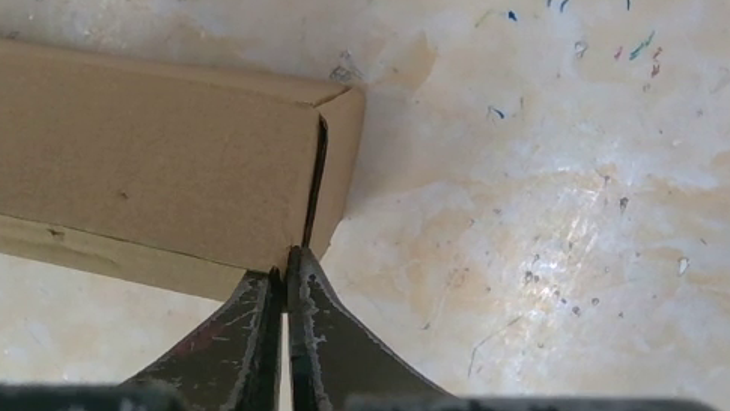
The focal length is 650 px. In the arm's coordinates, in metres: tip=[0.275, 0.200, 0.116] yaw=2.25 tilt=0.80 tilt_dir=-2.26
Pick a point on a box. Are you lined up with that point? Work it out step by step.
Box: at (151, 173)
Going straight down, the gripper lands at: (346, 202)
Error right in the picture ≈ -0.030 m
Error up in the picture ≈ 0.020 m
Picture right, in the arm's axes = (cos(yaw), sin(yaw)) = (cos(2.25), sin(2.25)) = (-0.628, 0.778)
Picture up, in the arm's axes = (-sin(yaw), cos(yaw)) = (-0.778, -0.628)
Move = error right * picture right + error up * picture up = -0.030 * (-0.628, 0.778) + 0.020 * (-0.778, -0.628) = (0.003, -0.036) m
New position = tip + move = (0.275, 0.200) + (0.003, -0.036) = (0.278, 0.164) m
Distance to move = sqrt(0.003^2 + (-0.036)^2) = 0.036 m
Lined up (within 0.02 m)? 0.036 >= 0.02, so no
